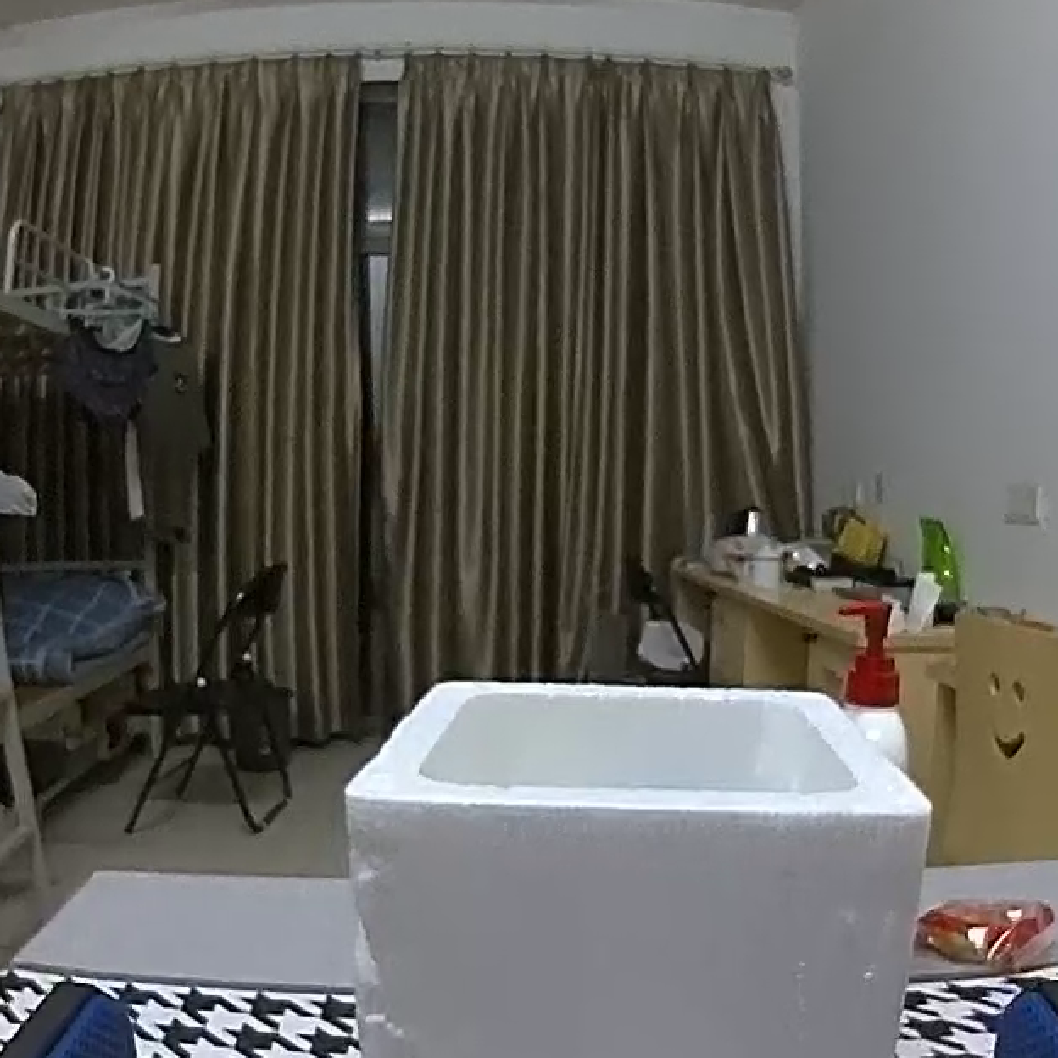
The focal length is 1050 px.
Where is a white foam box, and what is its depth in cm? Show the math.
Pixel: (634, 914)
Endpoints: (360, 956), (907, 972)
Apparent size = √((907 − 360)² + (972 − 956)²) = 547 px
Physical size ≈ 16.6 cm
Distance = focal length × physical size ÷ apparent size = 1050 × 16.6 ÷ 547 = 31.9 cm
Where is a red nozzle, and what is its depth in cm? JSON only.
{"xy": [870, 685], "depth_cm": 50.6}
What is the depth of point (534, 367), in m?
3.845
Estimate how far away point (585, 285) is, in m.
3.811
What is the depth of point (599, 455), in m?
3.925
